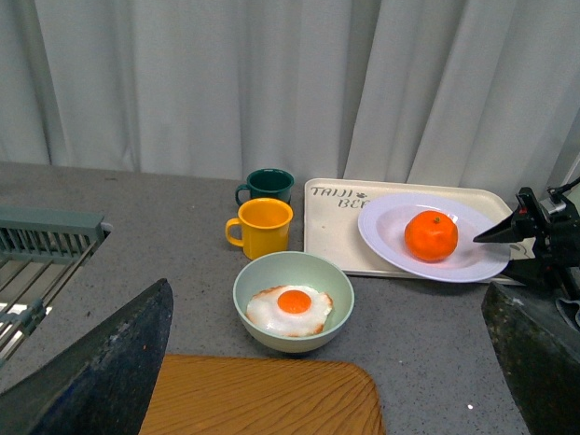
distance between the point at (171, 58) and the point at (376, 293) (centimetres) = 50.4
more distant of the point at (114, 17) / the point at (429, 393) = point at (114, 17)
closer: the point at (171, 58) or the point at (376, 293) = point at (376, 293)
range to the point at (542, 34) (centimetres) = 56.8
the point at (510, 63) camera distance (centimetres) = 60.0
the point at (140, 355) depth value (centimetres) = 8.0
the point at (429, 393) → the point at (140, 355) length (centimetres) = 37.2
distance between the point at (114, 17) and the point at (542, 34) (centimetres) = 67.7
